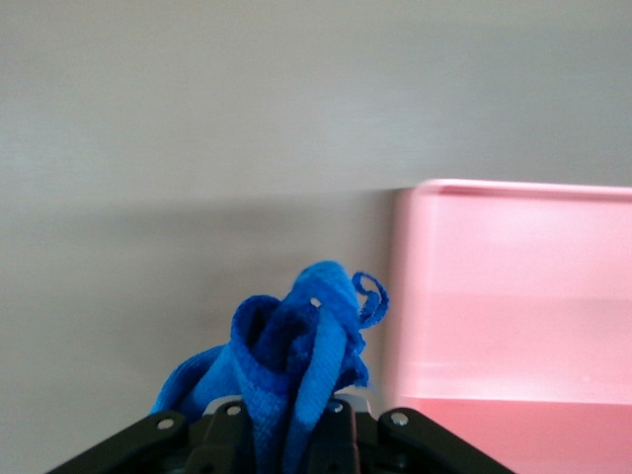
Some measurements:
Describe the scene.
A black gripper at the bottom of the view holds a bunched-up blue cloth with a small loop. To its right is a pink plastic container, partly out of frame. Both are seen against a plain grey surface.

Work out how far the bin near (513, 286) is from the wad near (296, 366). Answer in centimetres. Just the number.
32.6

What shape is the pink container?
It looks rectangular with rounded corners, though part of it is out of view.

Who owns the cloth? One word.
Unknown

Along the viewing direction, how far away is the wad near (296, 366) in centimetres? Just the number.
12.1

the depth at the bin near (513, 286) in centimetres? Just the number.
37.7

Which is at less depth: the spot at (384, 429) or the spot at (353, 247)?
spot at (384, 429)

